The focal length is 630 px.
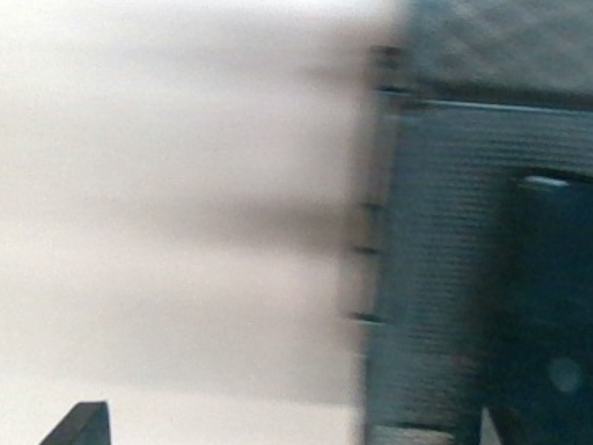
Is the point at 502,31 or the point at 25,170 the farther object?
the point at 25,170

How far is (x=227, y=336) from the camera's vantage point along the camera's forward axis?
40.2 cm

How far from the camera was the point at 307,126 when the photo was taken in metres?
0.350

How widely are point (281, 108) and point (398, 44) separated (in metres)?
0.072

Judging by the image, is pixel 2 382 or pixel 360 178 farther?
pixel 2 382

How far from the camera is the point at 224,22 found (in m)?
0.333

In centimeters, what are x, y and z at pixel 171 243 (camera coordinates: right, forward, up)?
(-7.3, 38.2, -1.2)

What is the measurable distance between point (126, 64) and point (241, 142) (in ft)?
0.246

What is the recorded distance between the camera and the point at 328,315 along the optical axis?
1.286 feet

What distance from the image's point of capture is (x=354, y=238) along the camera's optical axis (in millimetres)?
372

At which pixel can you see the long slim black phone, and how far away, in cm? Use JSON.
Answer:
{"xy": [592, 320], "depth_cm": 26.0}

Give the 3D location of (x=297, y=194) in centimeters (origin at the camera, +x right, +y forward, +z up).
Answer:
(0.1, 36.5, 1.6)

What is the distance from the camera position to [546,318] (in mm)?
263

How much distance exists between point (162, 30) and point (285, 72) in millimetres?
69

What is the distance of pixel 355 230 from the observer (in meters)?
0.370

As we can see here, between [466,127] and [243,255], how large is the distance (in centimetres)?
15.0

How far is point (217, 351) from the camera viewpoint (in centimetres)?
40.7
